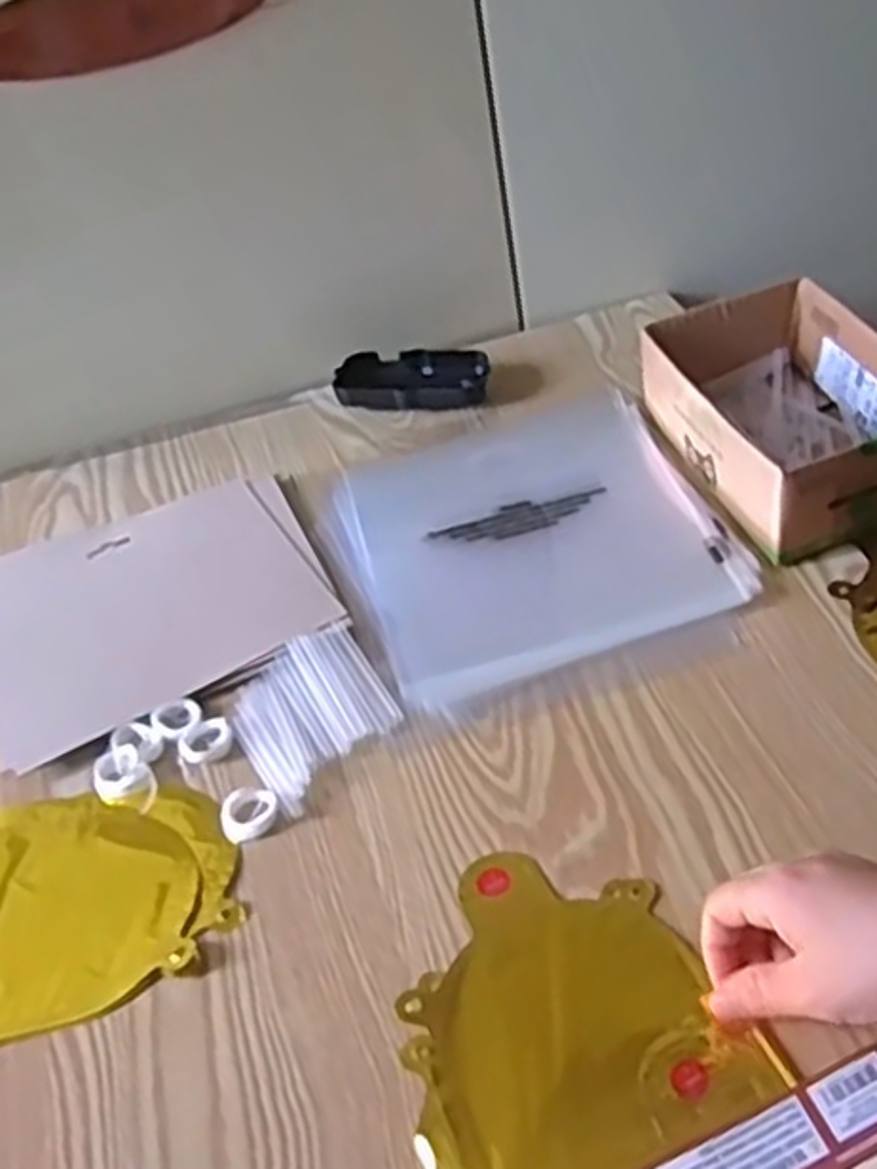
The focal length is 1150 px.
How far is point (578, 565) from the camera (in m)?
0.694
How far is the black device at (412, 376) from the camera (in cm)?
82.3
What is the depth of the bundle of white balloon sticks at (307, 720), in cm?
60.5
